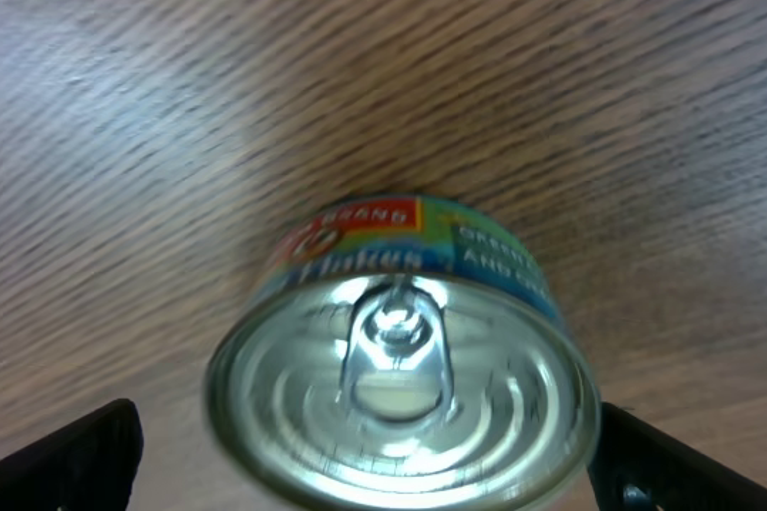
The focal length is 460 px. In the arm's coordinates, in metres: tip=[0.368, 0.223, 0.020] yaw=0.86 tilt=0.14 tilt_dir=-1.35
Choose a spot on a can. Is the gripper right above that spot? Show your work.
Can: at (403, 392)
Going straight down, the gripper lands at: (361, 422)
Gap right in the image ≈ 0.008 m
Gap up in the image ≈ 0.014 m
Image right, in the arm's axes = (cos(yaw), sin(yaw)) = (cos(0.86), sin(0.86)) = (0.652, 0.758)
Image up, in the arm's axes = (-sin(yaw), cos(yaw)) = (-0.758, 0.652)
Move = gap right × image right + gap up × image up = 0.008 × (0.652, 0.758) + 0.014 × (-0.758, 0.652) = (-0.005, 0.015) m
Goal = tip + move = (0.368, 0.223) + (-0.005, 0.015) = (0.363, 0.238) m
Distance to move = √((-0.005)² + 0.015²) = 0.016 m
Lined up (within 0.02 m)? 0.016 < 0.02, so yes
